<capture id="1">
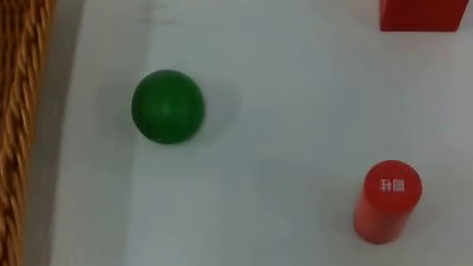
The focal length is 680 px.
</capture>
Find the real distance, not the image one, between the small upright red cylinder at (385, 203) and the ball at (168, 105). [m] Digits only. 0.139
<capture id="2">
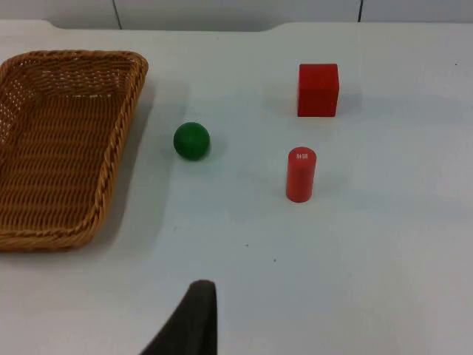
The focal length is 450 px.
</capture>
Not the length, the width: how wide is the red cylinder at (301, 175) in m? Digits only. 0.030
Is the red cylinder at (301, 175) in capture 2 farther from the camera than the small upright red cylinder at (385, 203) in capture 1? yes
